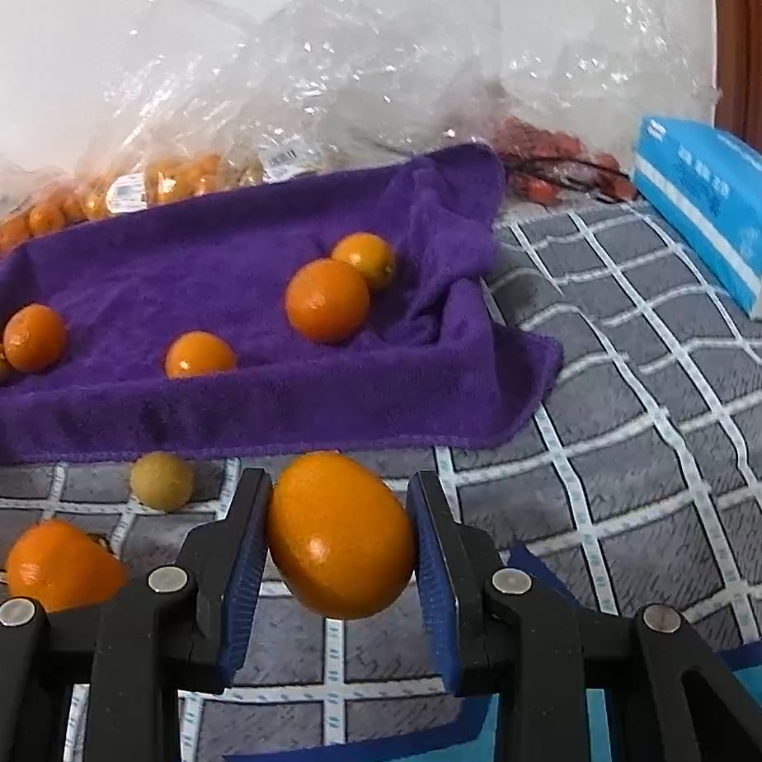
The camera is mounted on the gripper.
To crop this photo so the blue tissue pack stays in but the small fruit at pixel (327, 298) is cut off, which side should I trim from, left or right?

left

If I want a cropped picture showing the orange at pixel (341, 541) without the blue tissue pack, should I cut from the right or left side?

right

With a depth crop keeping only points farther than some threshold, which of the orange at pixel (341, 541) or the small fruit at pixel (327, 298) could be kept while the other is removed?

the small fruit

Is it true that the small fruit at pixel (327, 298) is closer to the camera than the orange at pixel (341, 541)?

no

